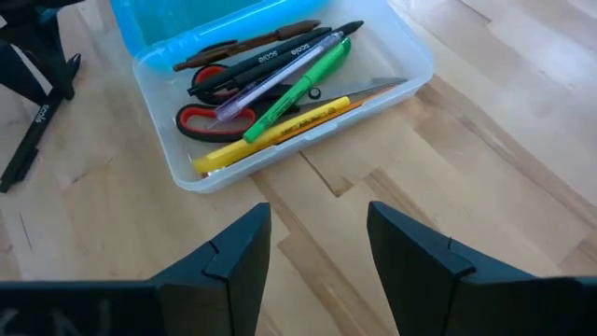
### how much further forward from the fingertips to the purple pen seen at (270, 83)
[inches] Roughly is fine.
Roughly 6 inches ahead of the tips.

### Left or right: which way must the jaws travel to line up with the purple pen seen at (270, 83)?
Should be left.

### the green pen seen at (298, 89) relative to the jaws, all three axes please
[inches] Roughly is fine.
Estimate: 0 inches to the left, 1 inch up and 6 inches forward.

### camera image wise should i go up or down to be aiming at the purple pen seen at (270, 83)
Looks like up.

